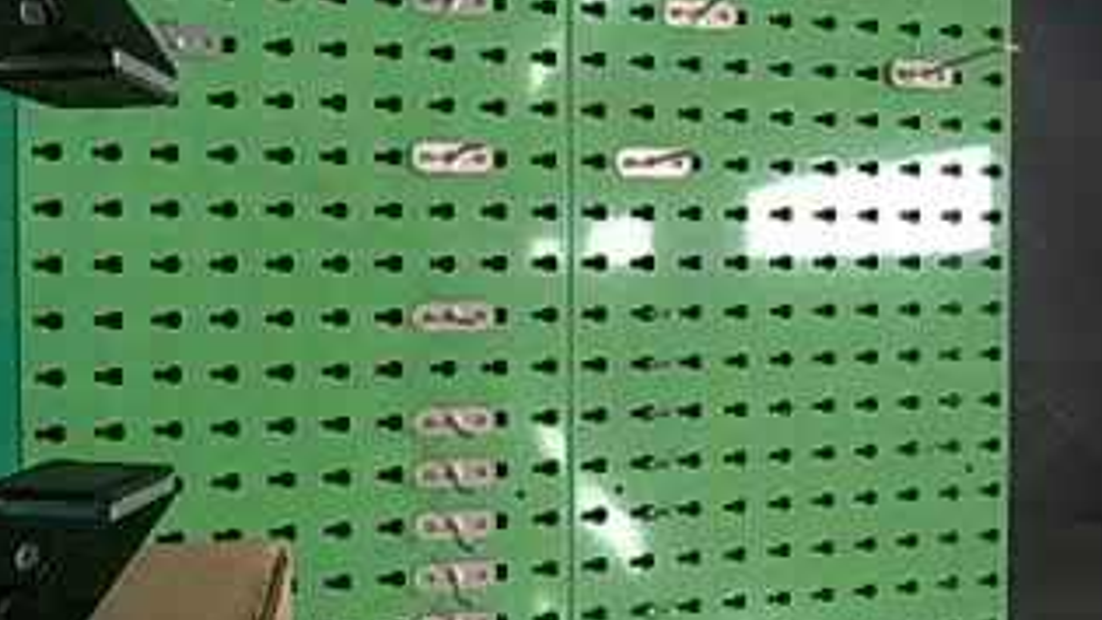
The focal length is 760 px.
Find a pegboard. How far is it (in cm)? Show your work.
Pixel: (568, 208)
Opposite edges: (22, 276), (1005, 276)
Apparent size = 1005 − 22 = 983 px
Physical size ≈ 109.1 cm
Distance = focal length × physical size / apparent size = 760 × 109.1 / 983 = 84.3 cm
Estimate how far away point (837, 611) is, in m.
0.880
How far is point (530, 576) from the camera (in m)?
0.823
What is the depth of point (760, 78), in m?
0.851
